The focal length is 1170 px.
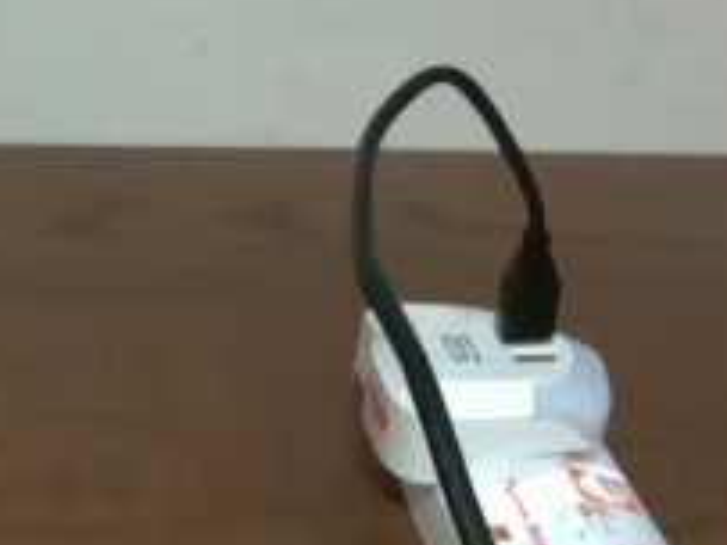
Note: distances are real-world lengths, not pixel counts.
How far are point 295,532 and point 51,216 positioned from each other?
0.233 m

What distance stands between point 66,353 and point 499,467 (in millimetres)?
175

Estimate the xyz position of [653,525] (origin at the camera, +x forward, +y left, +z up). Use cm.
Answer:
(35.2, -8.1, -7.3)

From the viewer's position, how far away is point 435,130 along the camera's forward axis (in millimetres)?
638

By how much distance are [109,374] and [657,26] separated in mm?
362

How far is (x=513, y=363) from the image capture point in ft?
1.152

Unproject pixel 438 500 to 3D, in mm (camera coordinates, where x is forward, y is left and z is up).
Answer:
(351, -21, -67)

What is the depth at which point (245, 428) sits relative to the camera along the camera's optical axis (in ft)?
1.323

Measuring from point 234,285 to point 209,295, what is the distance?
0.050 ft

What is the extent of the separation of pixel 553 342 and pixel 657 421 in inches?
3.84

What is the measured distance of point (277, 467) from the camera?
38.5 centimetres

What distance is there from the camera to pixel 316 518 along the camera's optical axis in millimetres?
366

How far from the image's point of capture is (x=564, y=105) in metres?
0.647

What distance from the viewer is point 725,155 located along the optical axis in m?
0.669

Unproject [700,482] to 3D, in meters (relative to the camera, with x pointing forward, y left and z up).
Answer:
(0.409, -0.108, -0.070)

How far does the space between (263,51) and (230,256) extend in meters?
0.136

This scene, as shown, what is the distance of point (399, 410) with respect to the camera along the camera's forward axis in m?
0.350

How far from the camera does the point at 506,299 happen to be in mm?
357
